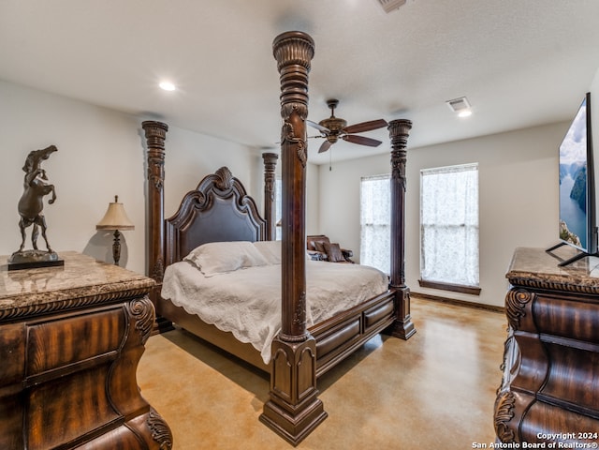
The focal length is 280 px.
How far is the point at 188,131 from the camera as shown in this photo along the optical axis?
3977 millimetres

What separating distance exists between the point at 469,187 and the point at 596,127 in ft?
8.32

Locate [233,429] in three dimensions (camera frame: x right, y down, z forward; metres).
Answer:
(-0.43, 1.34, 1.83)

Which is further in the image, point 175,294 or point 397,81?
point 175,294

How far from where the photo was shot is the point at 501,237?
4.16 metres

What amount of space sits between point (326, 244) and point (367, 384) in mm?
3246

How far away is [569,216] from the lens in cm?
189

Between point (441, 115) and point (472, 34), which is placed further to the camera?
point (441, 115)

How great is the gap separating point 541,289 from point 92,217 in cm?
384

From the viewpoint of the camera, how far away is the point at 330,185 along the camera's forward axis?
625cm

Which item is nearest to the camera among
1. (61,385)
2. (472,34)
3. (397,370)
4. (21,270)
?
(61,385)

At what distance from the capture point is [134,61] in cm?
224

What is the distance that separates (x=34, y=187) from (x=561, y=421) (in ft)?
8.34

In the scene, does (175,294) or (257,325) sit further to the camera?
(175,294)

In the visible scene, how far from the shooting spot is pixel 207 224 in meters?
3.93

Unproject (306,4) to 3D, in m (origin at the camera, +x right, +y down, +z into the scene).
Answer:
(0.04, -1.28, 1.63)

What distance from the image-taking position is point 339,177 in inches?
241

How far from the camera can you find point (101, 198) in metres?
3.19

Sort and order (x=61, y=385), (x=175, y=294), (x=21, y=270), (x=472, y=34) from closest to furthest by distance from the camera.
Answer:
(x=61, y=385), (x=21, y=270), (x=472, y=34), (x=175, y=294)

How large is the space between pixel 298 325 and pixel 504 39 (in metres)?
2.43

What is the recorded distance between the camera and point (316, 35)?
6.25 feet

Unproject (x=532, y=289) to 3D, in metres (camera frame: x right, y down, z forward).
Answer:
(0.83, 0.23, 1.00)

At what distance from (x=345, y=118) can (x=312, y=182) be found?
2.76 m
